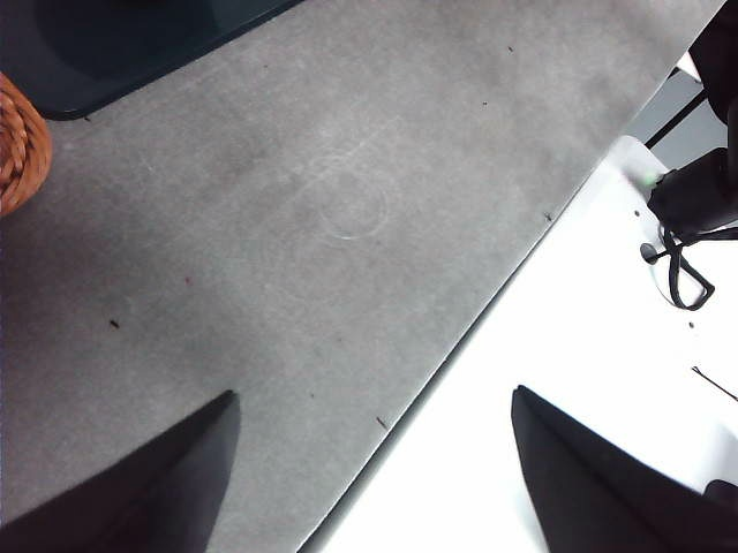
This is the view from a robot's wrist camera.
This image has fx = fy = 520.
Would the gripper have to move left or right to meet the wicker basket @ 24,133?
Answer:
Left
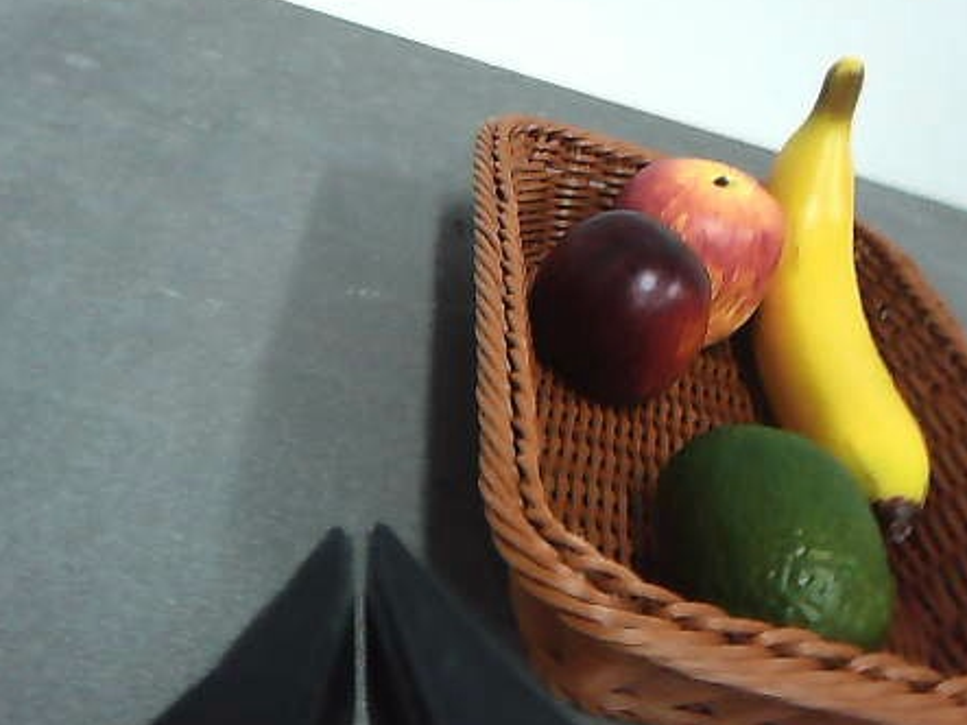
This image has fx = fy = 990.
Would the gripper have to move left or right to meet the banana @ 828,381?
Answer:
Right
